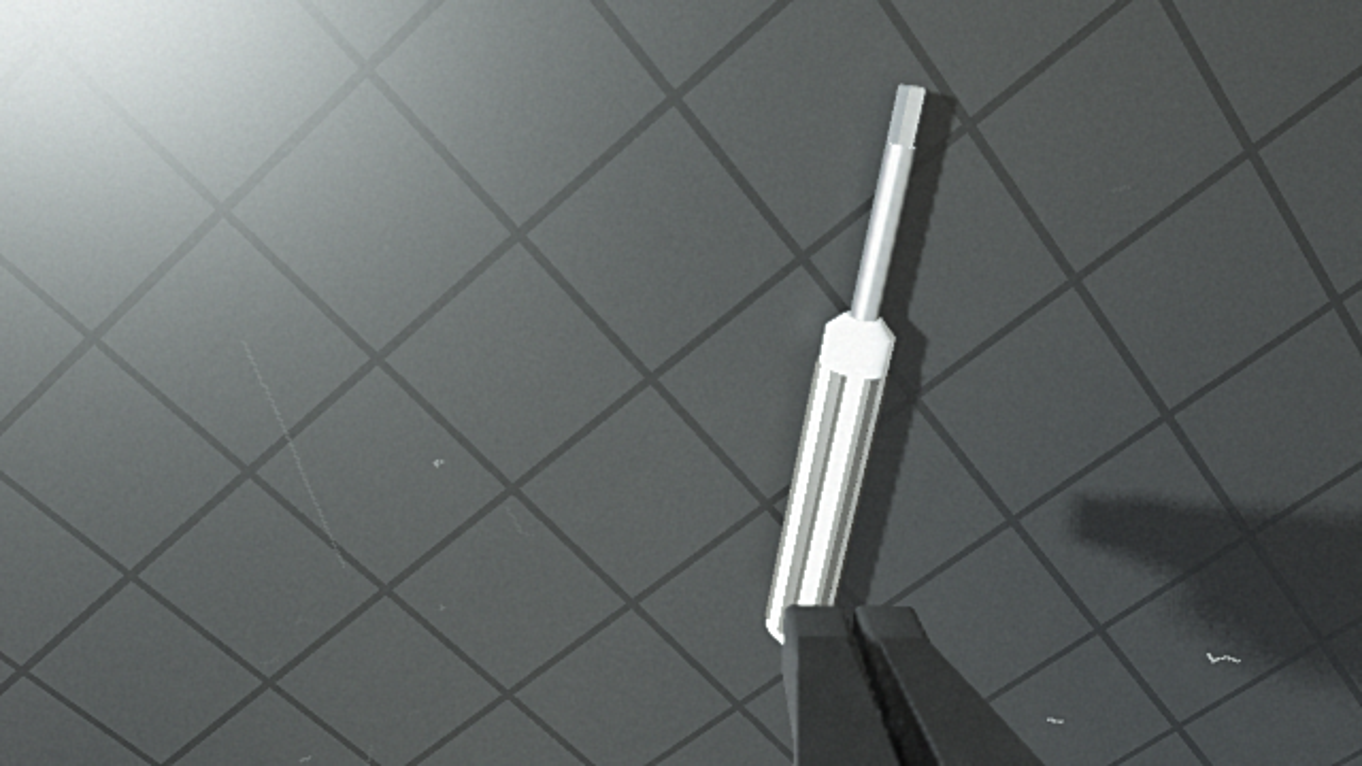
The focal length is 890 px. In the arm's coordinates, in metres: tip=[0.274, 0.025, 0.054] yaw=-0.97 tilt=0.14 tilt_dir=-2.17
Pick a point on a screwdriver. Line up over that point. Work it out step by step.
Screwdriver: pixel (845, 398)
Where the gripper would land: (771, 406)
Offset right in the picture: about 0.012 m
Offset up in the picture: about 0.007 m
Picture right, in the arm's axes = (cos(yaw), sin(yaw)) = (cos(-0.97), sin(-0.97)) = (0.565, -0.825)
Picture up, in the arm's axes = (-sin(yaw), cos(yaw)) = (0.825, 0.565)
Move = offset right * picture right + offset up * picture up = 0.012 * (0.565, -0.825) + 0.007 * (0.825, 0.565) = (0.013, -0.006) m
Goal = tip + move = (0.274, 0.025) + (0.013, -0.006) = (0.287, 0.019) m
Length of the move = sqrt(0.013^2 + (-0.006)^2) = 0.014 m
Lined up before moving (within 0.02 m)? 0.014 < 0.02, so yes
